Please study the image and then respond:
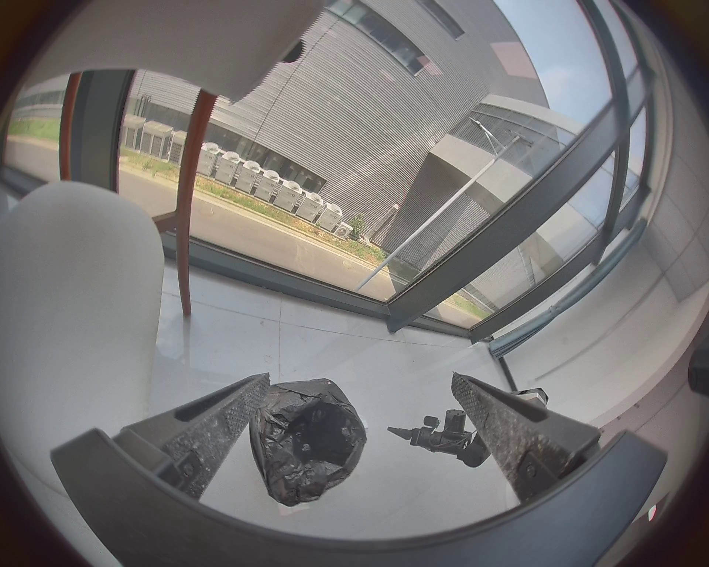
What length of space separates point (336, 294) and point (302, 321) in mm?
224

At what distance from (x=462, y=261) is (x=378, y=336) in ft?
1.900

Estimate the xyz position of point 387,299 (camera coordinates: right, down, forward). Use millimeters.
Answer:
(191, 92, 1119)

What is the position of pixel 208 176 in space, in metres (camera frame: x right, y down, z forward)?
(-0.440, -0.323, 0.440)

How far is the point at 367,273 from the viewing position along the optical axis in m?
0.914

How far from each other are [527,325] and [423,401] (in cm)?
227.4

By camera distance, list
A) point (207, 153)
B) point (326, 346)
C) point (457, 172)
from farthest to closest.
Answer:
point (326, 346)
point (457, 172)
point (207, 153)

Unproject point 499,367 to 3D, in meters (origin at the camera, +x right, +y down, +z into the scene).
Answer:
(2.139, 1.243, 2.293)

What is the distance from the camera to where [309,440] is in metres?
0.381

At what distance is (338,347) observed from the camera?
2.659 ft

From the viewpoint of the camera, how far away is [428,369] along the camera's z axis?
114.1 cm

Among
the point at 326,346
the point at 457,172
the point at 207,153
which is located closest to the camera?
the point at 207,153

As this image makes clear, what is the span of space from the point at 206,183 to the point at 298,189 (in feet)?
0.963

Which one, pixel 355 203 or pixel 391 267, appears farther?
pixel 391 267

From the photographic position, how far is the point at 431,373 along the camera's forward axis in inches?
44.46

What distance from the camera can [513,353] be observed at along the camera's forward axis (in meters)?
2.253

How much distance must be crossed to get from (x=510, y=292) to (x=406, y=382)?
57.61 inches

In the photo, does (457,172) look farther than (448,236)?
No

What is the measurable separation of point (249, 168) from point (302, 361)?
0.666 meters

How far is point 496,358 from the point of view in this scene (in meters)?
2.385

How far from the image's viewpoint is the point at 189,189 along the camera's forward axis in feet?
0.685

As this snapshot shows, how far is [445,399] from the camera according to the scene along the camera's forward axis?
3.523ft

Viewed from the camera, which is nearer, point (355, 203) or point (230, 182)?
point (230, 182)
